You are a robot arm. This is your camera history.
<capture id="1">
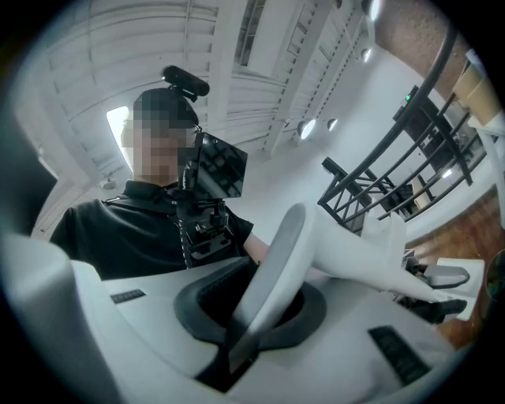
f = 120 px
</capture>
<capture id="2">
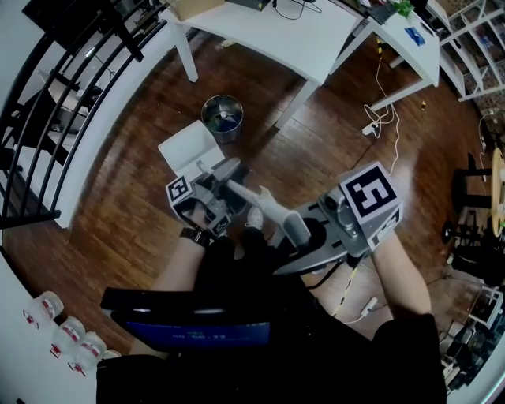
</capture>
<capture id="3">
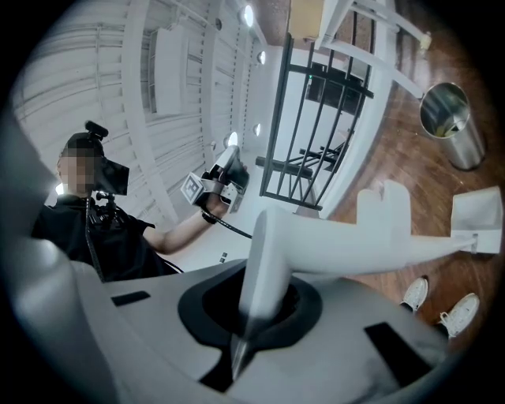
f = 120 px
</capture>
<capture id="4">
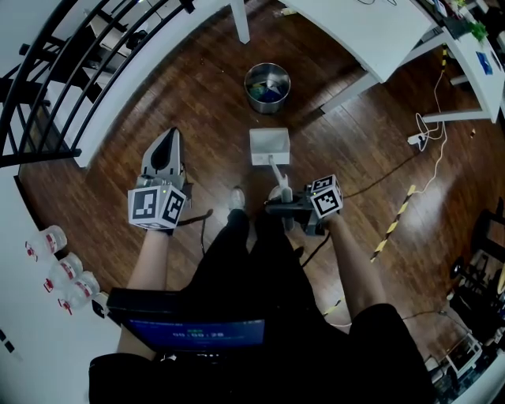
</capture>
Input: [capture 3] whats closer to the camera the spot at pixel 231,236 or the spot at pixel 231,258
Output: Comparing how far the spot at pixel 231,236 and the spot at pixel 231,258 are from the camera, the nearer is the spot at pixel 231,258.
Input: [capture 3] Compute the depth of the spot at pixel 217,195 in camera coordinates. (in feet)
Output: The range from the camera to the spot at pixel 217,195 is 1 foot.
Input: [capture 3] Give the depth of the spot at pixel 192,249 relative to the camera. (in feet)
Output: The spot at pixel 192,249 sits 7 feet from the camera.
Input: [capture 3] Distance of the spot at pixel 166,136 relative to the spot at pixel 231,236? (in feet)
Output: A straight line from the spot at pixel 231,236 to the spot at pixel 166,136 would be 8 feet long.
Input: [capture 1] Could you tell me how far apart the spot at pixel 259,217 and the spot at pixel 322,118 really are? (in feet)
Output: The spot at pixel 322,118 lies at a distance from the spot at pixel 259,217 of about 17 feet.
